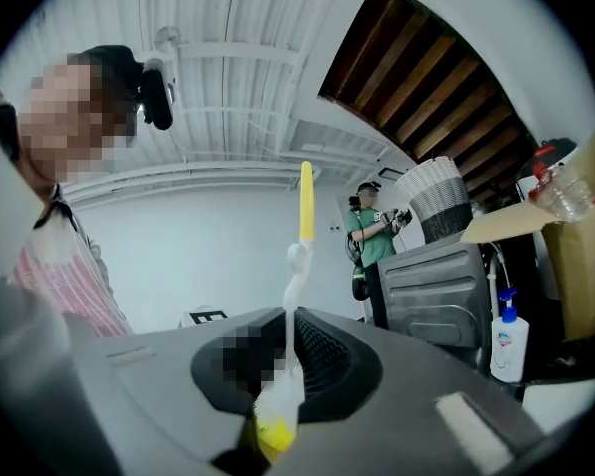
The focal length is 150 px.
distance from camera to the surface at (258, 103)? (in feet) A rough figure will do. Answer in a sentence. It's roughly 4 ft from the lens.
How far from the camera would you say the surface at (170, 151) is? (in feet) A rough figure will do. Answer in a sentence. It's roughly 5 ft from the lens.
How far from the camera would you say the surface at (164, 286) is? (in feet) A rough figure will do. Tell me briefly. Roughly 5 ft.
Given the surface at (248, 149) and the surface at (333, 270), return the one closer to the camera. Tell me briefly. Should be the surface at (248, 149).
